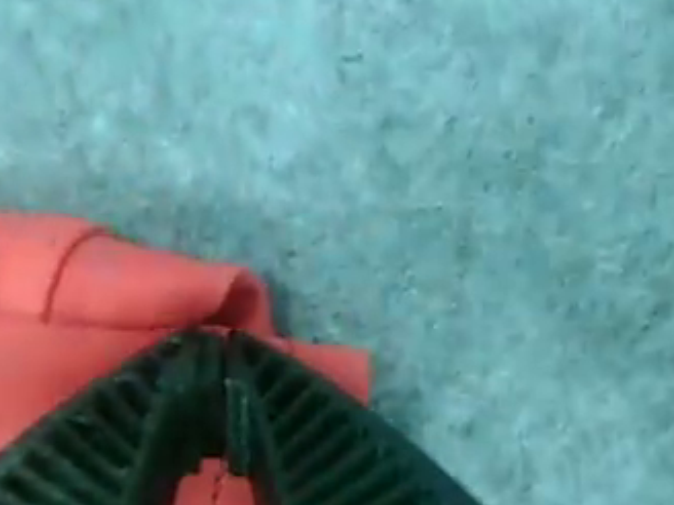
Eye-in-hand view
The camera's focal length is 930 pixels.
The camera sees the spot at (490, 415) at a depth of 14 centimetres.
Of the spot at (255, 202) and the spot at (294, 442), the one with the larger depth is the spot at (255, 202).
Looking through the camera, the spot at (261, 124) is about 13 centimetres away.
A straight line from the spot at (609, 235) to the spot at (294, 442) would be 5 centimetres long.
